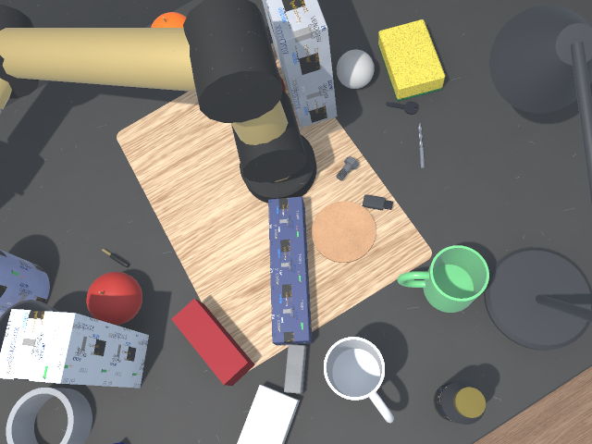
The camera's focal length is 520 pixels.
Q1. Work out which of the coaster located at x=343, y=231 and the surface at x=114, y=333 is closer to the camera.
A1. the surface at x=114, y=333

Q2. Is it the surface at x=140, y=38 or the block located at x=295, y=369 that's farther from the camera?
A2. the block located at x=295, y=369

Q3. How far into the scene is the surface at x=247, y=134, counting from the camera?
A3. 61.3 cm

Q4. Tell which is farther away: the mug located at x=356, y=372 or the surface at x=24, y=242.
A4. the surface at x=24, y=242

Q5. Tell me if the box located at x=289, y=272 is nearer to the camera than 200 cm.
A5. yes

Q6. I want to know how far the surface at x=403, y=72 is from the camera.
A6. 77.2 cm

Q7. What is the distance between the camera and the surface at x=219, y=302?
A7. 73.2 cm

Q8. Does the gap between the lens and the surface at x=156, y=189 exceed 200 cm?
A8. no

